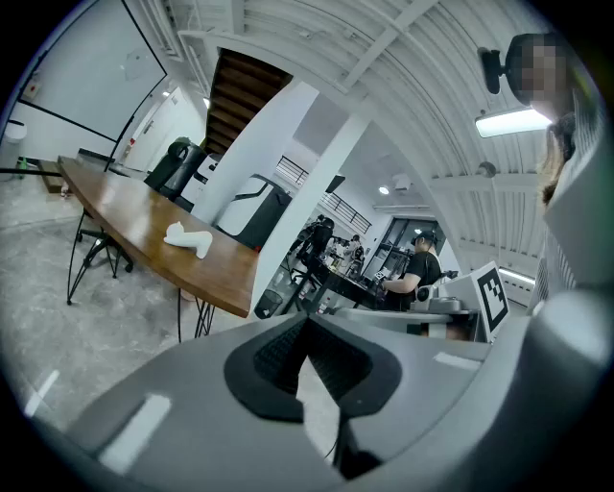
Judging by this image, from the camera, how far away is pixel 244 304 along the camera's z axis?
351mm

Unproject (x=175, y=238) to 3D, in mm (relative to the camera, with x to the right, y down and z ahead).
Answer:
(-413, -17, 365)

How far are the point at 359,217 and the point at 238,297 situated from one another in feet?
23.795

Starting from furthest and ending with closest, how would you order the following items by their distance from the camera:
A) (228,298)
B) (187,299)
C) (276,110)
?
(276,110), (187,299), (228,298)

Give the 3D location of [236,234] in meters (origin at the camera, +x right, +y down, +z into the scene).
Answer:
(-0.817, -0.108, 1.596)

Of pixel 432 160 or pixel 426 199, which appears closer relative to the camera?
pixel 432 160

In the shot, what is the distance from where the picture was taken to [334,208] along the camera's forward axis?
6.493 m

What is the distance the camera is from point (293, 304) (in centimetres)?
165.3

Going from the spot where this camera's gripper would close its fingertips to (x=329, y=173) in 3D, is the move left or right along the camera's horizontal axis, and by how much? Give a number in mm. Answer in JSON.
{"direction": "right", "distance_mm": 217}

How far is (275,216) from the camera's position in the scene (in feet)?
5.522

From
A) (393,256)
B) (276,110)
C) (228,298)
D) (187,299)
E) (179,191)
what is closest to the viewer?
(228,298)

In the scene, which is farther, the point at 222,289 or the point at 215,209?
the point at 215,209

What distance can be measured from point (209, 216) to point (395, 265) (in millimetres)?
7235

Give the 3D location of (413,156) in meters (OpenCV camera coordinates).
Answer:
(1.489, -1.230, 1.568)

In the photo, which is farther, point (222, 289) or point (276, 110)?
point (276, 110)

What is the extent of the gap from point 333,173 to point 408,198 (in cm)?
641.3

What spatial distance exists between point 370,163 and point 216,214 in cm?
624.9

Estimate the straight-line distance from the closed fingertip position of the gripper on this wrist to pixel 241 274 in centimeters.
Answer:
46.6

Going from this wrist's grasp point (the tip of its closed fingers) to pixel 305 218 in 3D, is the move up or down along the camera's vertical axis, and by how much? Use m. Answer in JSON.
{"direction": "up", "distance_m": 0.293}

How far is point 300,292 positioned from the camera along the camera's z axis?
1.655 metres

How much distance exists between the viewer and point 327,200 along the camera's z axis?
635.2cm

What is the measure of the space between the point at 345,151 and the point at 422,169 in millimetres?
1359

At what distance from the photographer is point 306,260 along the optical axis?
2.330 m

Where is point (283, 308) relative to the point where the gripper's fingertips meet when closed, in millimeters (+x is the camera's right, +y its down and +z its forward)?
(-291, 750, 1585)

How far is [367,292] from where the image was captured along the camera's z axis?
53.67 inches

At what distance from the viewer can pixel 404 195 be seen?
5751mm

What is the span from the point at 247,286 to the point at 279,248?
88.7 cm
